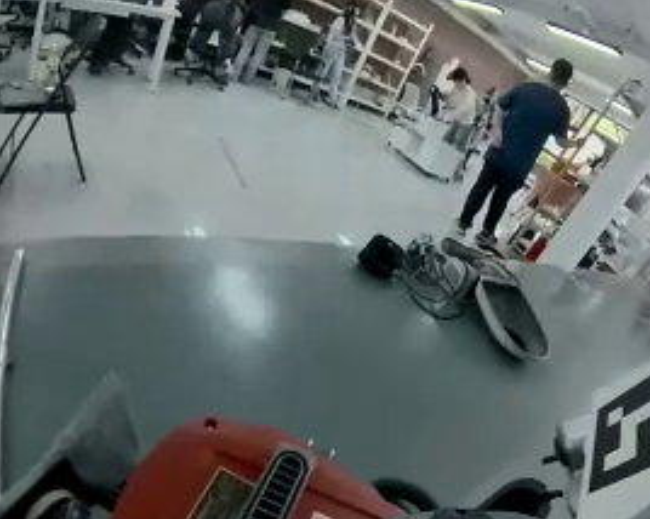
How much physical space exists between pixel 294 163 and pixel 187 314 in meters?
2.414

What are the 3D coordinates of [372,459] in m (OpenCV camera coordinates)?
(0.089, 0.465, 0.781)

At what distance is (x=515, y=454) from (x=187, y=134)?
10.245 ft

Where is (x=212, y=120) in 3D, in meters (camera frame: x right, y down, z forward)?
(-1.062, -1.276, 3.521)

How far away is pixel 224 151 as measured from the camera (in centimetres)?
295.0

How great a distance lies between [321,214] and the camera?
2.544 meters

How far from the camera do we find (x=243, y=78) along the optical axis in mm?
5425

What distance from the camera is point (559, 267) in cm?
269.7

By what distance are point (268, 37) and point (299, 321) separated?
204.81 inches

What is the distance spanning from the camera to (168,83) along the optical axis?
4.148 m

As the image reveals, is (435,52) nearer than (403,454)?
No

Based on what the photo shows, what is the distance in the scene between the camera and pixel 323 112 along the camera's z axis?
556.4cm

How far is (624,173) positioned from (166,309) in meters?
3.064

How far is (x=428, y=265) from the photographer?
165.9 cm

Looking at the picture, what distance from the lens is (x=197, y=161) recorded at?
2.659 m

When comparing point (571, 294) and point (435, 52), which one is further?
point (435, 52)

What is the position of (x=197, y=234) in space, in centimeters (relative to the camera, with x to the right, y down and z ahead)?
(-62.7, -13.2, 190.9)

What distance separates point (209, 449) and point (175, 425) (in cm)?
52.2

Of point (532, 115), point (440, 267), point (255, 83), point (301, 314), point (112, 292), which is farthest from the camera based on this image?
point (255, 83)

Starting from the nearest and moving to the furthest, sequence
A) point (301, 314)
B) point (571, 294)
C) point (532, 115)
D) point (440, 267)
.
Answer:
point (301, 314), point (440, 267), point (571, 294), point (532, 115)

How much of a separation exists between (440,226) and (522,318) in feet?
5.768

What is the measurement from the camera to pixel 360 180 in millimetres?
3444

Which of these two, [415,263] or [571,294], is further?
[571,294]
